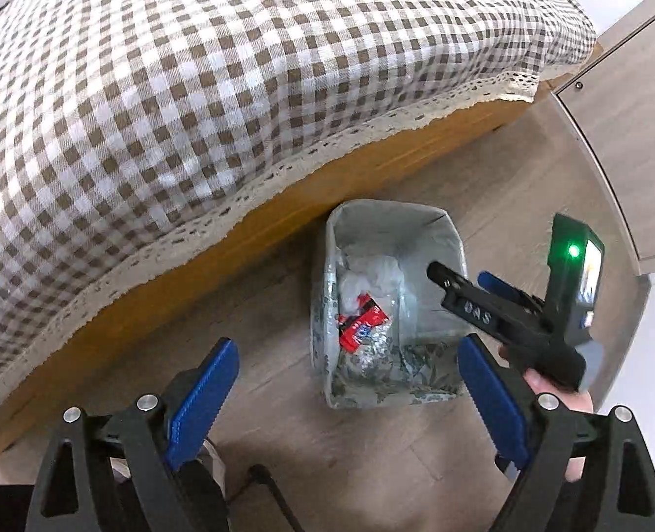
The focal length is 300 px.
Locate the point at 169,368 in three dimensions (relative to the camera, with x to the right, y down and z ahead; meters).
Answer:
(-0.295, 0.191, 0.486)

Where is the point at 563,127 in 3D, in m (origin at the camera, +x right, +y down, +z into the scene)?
(0.951, -0.563, 0.855)

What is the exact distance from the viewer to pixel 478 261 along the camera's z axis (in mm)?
655

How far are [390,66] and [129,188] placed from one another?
5.69 inches

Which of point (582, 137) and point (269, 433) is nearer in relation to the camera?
point (269, 433)

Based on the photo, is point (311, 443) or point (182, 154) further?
point (311, 443)

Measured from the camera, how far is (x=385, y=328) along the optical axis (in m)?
0.53

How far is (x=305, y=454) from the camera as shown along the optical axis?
52.0 cm

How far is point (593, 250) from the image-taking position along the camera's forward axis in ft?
0.57

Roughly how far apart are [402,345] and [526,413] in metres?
0.49

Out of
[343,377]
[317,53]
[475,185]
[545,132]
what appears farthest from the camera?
[545,132]

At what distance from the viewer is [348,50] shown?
0.12 metres

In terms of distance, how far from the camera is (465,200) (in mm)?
673

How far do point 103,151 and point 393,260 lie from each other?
51.3 centimetres

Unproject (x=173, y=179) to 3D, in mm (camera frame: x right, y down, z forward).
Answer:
(-69, -38, 118)

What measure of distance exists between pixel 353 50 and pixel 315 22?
2.5cm

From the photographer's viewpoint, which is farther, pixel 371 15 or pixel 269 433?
pixel 269 433

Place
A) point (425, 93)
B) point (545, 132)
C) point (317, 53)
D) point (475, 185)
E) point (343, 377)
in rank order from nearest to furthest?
point (317, 53) → point (425, 93) → point (343, 377) → point (475, 185) → point (545, 132)

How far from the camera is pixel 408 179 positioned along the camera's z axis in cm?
64.6

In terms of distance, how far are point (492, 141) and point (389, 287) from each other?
574mm

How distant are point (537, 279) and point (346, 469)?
68.3cm

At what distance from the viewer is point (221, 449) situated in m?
0.49

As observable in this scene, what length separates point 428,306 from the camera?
0.49 meters
